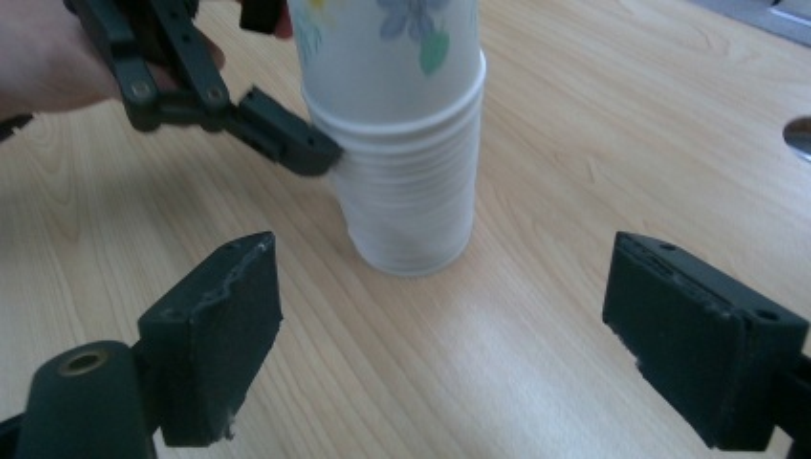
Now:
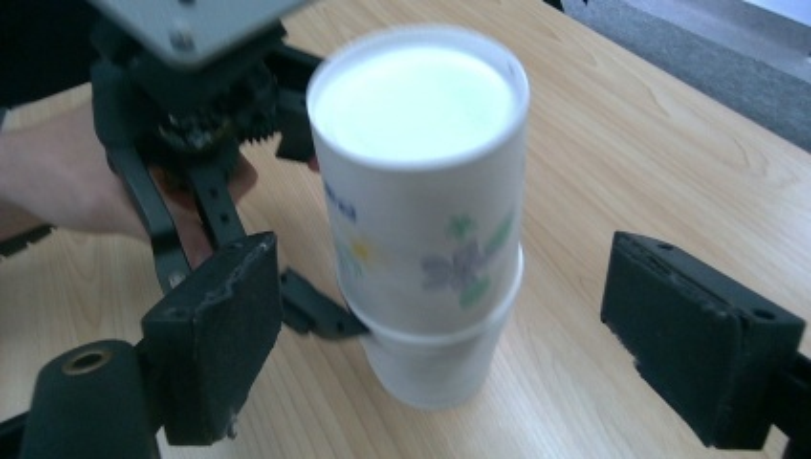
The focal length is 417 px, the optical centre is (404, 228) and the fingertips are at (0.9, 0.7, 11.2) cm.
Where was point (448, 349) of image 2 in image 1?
[419, 154]
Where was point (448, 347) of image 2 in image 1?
[419, 150]
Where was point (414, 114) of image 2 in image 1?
out of view
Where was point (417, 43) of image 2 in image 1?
out of view
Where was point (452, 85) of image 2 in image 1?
out of view
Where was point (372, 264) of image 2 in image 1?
[328, 14]
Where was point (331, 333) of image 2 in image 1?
[304, 153]
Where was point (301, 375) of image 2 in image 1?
[282, 259]
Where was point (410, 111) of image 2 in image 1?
out of view
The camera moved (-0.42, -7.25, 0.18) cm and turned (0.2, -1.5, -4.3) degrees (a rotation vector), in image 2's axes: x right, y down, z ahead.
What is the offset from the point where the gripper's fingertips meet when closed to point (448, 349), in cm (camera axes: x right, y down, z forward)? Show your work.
Match in image 1: (419, 154)
Lens distortion: small
Without the rotation = (419, 154) rotated by (-0.2, 1.5, 4.3) degrees = (435, 157)
Parallax in y = 157 - 349 = -192 px
Pixels from centre = 157 - 228 = -71 px
Depth = (focal length · move down - pixels from centre · move ahead) / parallax = (417 · (-7.25) - (-71) · 0.18) / (-192) = (-3023.25 - (-12.78)) / (-192) = -3010.47 / (-192) = 15.7 cm
Right of the camera = (x - centre x) · depth / focal length = (448 - 404) · 15.7 / 417 = 1.7 cm
Down from the camera = (y - centre y) · depth / focal length = (349 - 228) · 15.7 / 417 = 4.6 cm
Offset = (right, down, depth) - fingertips = (1.7, 4.6, 15.7) - (0.9, 0.7, 11.2) = (0.8, 3.9, 4.5) cm
Would closing now pinch that exact spot? no
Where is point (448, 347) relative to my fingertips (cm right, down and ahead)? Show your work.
Match in image 1: (419, 150)
Lens distortion: small
Without the rotation = (419, 150) rotated by (-0.2, 1.5, 4.3) degrees = (436, 153)
Parallax in y = 153 - 347 = -194 px
Pixels from centre = 153 - 228 = -75 px
Depth = (focal length · move down - pixels from centre · move ahead) / parallax = (417 · (-7.25) - (-75) · 0.18) / (-194) = (-3023.25 - (-13.5)) / (-194) = -3009.75 / (-194) = 15.5 cm
Right of the camera = (x - centre x) · depth / focal length = (448 - 404) · 15.5 / 417 = 1.6 cm
Down from the camera = (y - centre y) · depth / focal length = (347 - 228) · 15.5 / 417 = 4.4 cm
Offset = (right, down, depth) - fingertips = (1.6, 4.4, 15.5) - (0.9, 0.7, 11.2) = (0.7, 3.7, 4.3) cm
Would closing now pinch that exact spot? no
